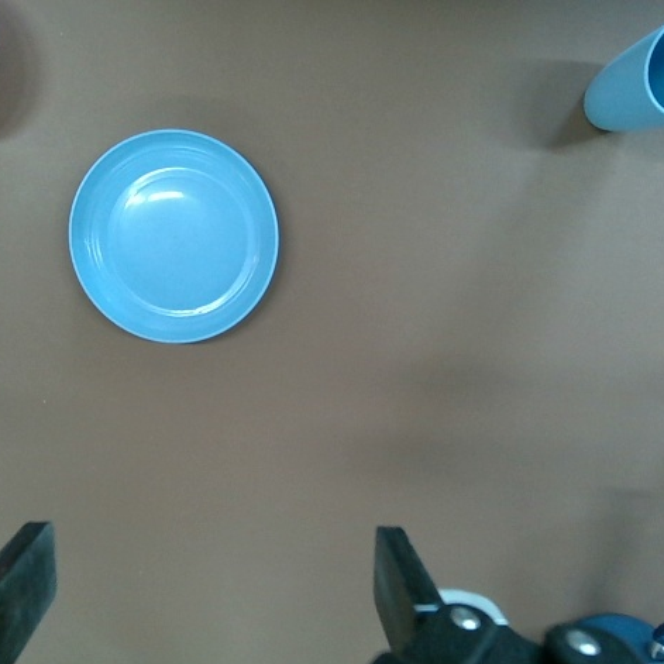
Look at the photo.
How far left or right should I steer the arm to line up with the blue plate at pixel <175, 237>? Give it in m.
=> 0.064 m left
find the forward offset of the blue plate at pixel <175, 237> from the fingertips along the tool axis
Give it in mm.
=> Roughly 387 mm
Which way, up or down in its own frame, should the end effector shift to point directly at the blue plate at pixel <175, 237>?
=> Up
